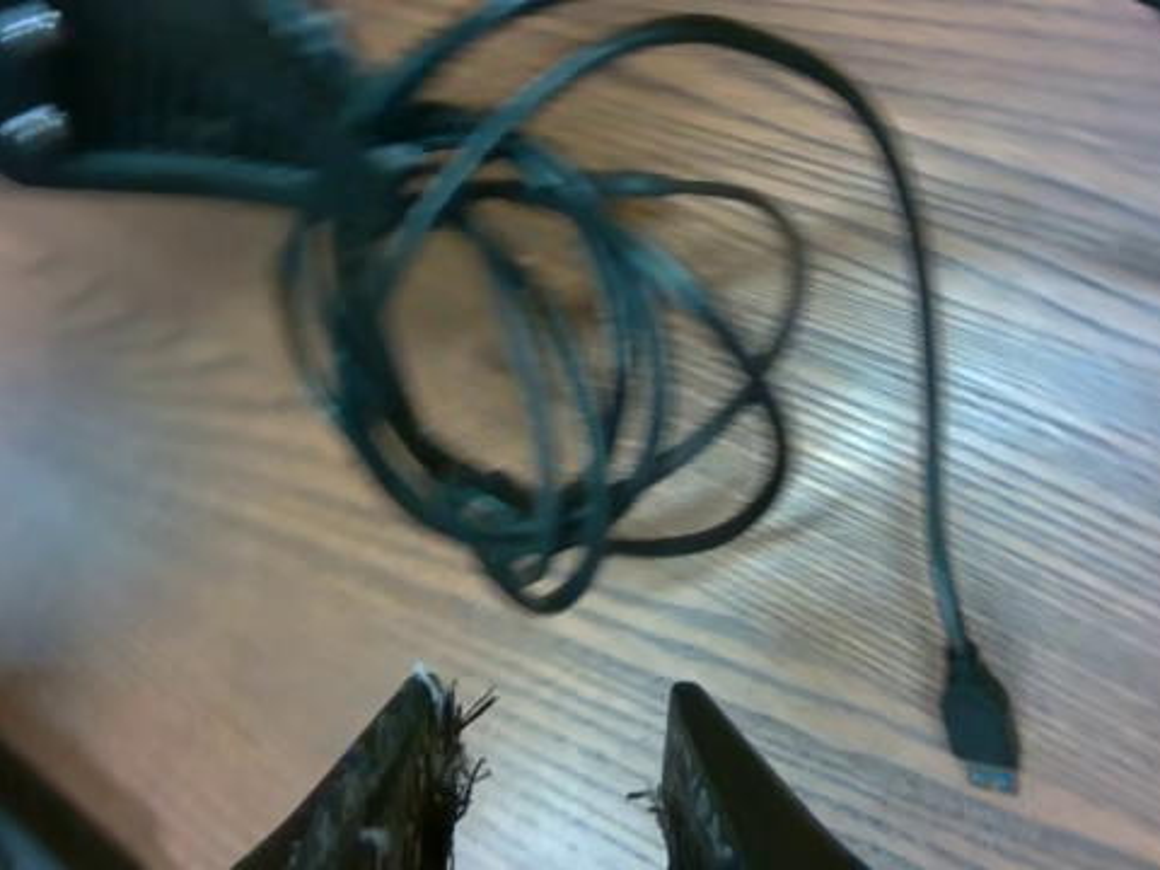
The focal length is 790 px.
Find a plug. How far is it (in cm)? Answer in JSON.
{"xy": [977, 704], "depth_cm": 21.5}
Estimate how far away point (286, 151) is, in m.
0.145
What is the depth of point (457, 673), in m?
0.275
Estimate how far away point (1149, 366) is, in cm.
20.7
